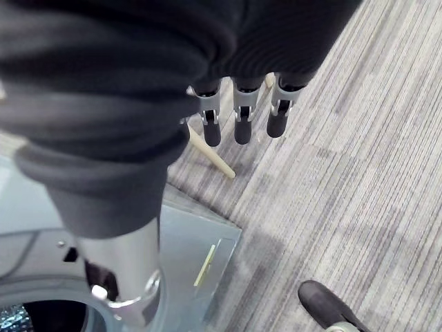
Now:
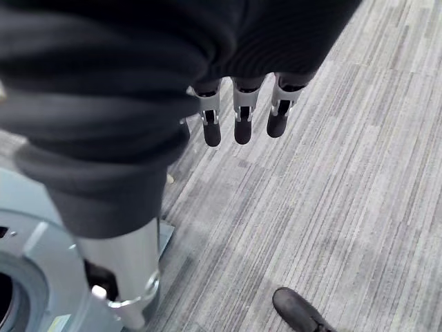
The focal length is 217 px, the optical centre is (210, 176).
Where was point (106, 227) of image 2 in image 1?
on the gripper
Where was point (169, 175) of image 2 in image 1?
[229, 168]
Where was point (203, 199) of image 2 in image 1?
[273, 197]
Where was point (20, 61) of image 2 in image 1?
on the gripper
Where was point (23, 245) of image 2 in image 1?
hidden
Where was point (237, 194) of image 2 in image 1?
[319, 191]
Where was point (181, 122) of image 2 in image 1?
on the gripper
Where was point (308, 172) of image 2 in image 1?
[422, 162]
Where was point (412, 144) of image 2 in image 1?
out of view
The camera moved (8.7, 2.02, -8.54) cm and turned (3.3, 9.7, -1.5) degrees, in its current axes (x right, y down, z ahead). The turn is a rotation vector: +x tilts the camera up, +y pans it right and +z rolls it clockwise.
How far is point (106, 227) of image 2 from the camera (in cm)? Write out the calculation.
In image 1: it moves with the camera, so can't triangulate
Depth by eye ~ 6.1 cm
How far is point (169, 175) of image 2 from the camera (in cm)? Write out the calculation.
In image 1: (229, 168)
Lens distortion: small
Without the rotation = (229, 168) rotated by (-3.3, -9.7, 1.5) degrees = (192, 181)
Shift in x = 192 - 169 = 23 px
Pixels from centre = 192 - 210 = -18 px
Depth = (focal length * move right - pixels from centre * move ahead) / shift = (217 * 8.7 - (-18) * (-8.54)) / 23 = (1887.9 - 153.72) / 23 = 1734.18 / 23 = 75.4 cm
